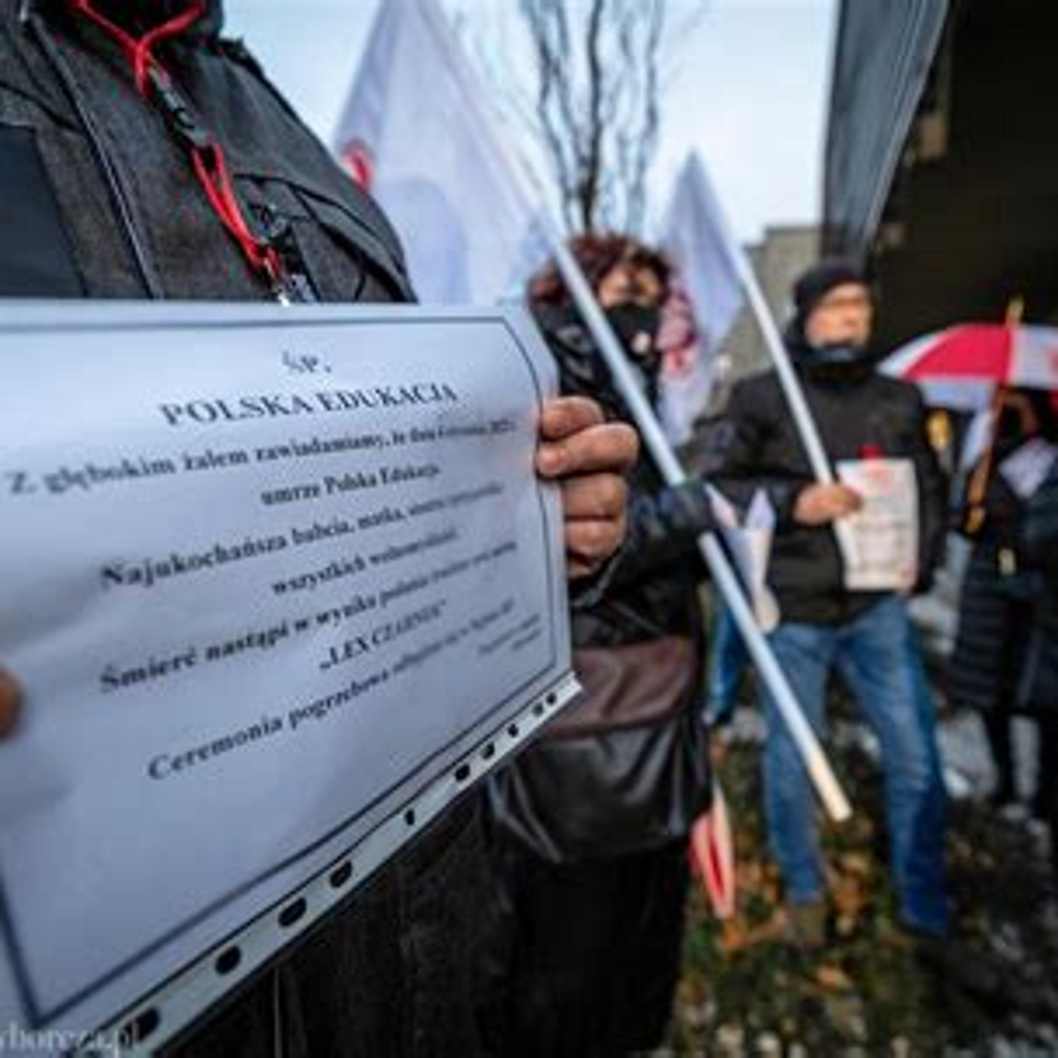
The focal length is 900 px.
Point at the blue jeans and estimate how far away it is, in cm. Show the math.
Pixel: (899, 743)
Edges: (843, 624), (906, 924)
Size in pixels = √((906 - 843)² + (924 - 624)²) = 307 px
Actual size ≈ 70.6 cm
Distance from the camera = focal length × actual size / size in pixels = 900 × 70.6 / 307 = 207.0 cm
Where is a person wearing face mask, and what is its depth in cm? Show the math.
Pixel: (843, 610)
Edges: (809, 269), (927, 965)
Size in pixels = √((927 - 809)² + (965 - 269)²) = 706 px
Actual size ≈ 167.2 cm
Distance from the camera = focal length × actual size / size in pixels = 900 × 167.2 / 706 = 213.1 cm
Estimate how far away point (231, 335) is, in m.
0.666
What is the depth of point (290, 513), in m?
0.676
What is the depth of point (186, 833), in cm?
62.8
